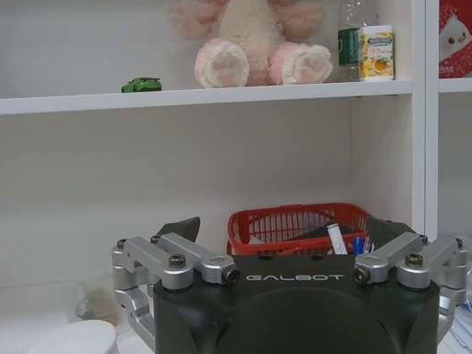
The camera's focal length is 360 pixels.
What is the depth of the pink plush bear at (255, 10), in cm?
58.5
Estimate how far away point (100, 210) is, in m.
0.68
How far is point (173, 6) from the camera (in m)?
0.56
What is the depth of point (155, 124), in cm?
67.6
